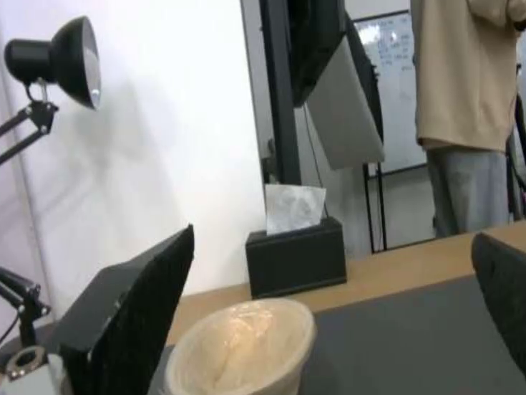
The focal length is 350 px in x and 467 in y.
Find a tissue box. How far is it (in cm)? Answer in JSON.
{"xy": [292, 262], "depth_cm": 70.5}
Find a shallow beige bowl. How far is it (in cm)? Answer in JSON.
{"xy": [232, 375], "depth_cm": 40.1}
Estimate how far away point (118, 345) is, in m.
0.082
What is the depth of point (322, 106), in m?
1.992
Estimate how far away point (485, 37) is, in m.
1.186
